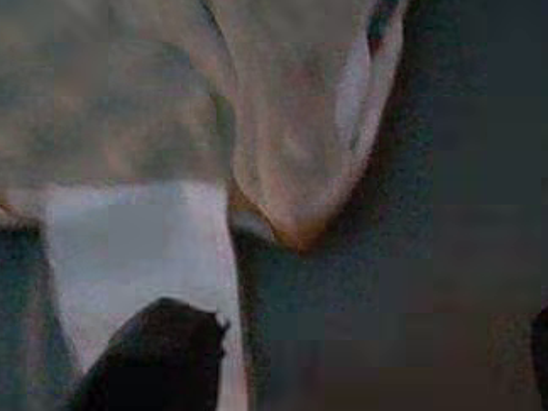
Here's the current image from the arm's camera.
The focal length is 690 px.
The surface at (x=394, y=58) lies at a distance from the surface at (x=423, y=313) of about 3.0 inches.
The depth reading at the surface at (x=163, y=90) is 6.9 inches.
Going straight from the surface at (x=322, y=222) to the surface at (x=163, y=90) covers 2.1 inches.
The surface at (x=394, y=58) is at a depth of 8.0 inches.
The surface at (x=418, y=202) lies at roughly 7.8 inches from the camera.
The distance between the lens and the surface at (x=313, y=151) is 7.0 inches.
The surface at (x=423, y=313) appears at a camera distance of 7.2 inches.
